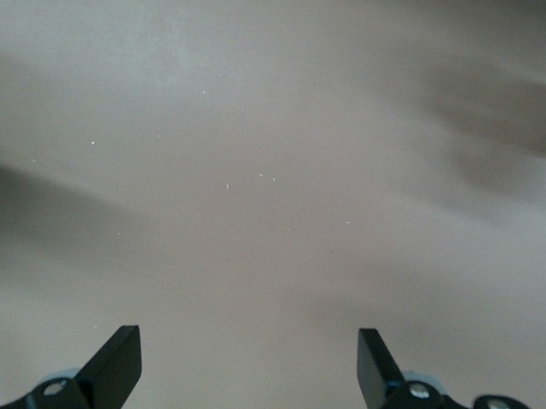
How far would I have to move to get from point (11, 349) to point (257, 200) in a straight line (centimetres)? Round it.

51 cm

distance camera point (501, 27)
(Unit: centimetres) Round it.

50 cm

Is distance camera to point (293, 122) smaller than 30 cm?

No

